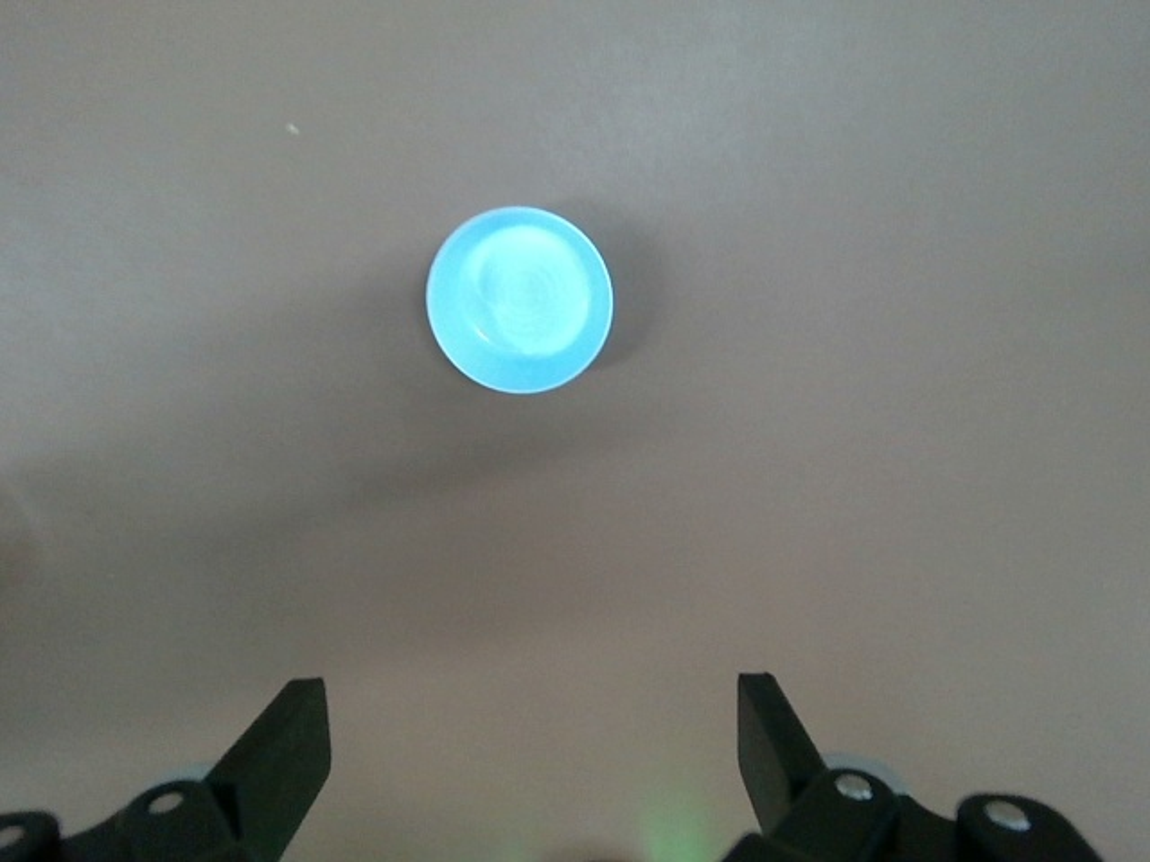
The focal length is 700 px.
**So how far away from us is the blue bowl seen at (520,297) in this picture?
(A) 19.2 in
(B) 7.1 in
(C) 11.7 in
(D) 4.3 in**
A

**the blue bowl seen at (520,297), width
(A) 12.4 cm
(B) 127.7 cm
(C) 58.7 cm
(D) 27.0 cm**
A

